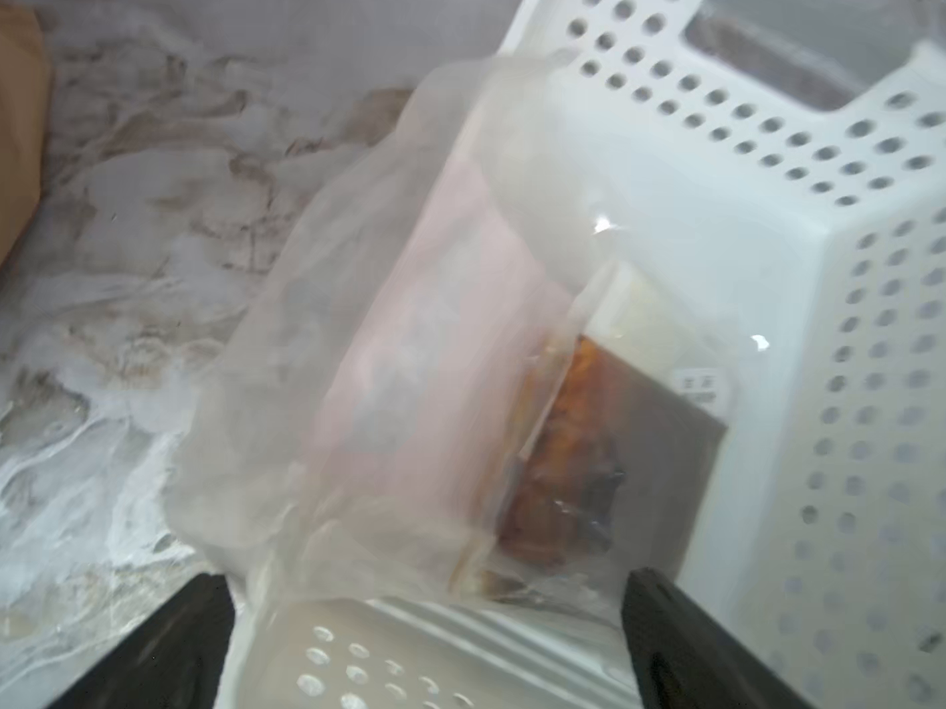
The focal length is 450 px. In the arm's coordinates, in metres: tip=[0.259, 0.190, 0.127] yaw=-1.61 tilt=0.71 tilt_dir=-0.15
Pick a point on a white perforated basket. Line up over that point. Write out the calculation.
White perforated basket: pixel (908, 357)
Spot straight below the gripper: (407, 520)
Error right in the picture ~ 0.207 m
Error up in the picture ~ 0.065 m
Picture right, in the arm's axes = (cos(yaw), sin(yaw)) = (cos(-1.61), sin(-1.61)) = (-0.039, -0.999)
Picture up, in the arm's axes = (-sin(yaw), cos(yaw)) = (0.999, -0.039)
Move = error right * picture right + error up * picture up = 0.207 * (-0.039, -0.999) + 0.065 * (0.999, -0.039) = (0.057, -0.209) m
Goal = tip + move = (0.259, 0.190) + (0.057, -0.209) = (0.316, -0.019) m
Distance to move = sqrt(0.057**2 + (-0.209)**2) = 0.217 m
Lined up to begin with (within 0.02 m)? 0.217 >= 0.02, so no
